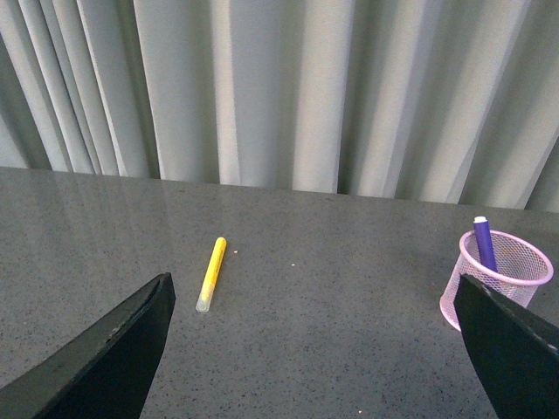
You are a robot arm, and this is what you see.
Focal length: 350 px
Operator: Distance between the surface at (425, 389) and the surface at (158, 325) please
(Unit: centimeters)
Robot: about 33.7cm
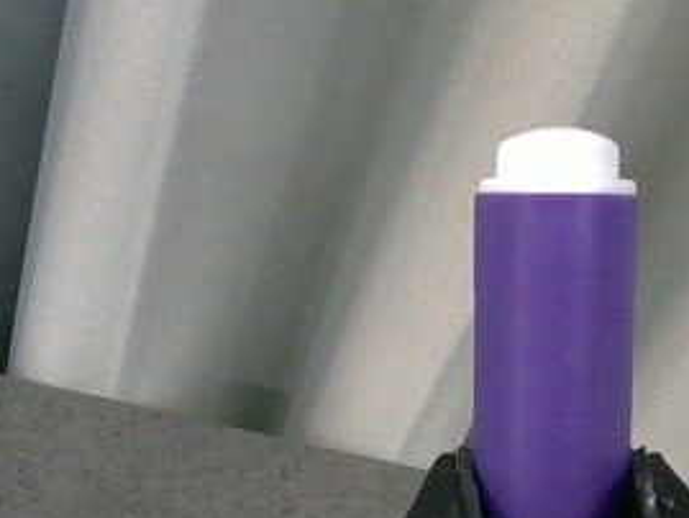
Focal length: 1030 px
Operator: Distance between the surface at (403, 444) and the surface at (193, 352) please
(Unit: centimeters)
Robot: about 9.9cm
